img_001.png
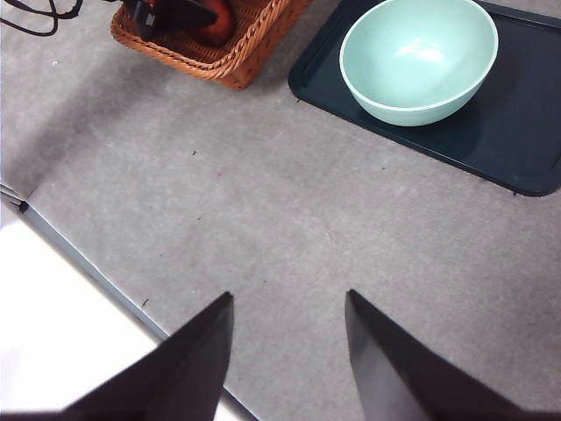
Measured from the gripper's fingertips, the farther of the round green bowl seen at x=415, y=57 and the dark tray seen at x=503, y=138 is the round green bowl.
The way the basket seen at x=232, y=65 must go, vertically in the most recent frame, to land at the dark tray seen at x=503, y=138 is down.
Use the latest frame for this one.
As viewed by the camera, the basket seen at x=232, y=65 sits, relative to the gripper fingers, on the left.
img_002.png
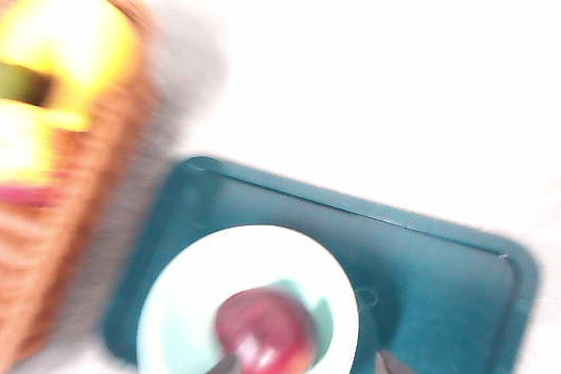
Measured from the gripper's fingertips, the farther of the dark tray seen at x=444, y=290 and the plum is the dark tray.
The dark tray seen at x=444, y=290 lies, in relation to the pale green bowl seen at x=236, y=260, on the right side of it in the image.
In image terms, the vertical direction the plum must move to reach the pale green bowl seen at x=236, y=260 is up.
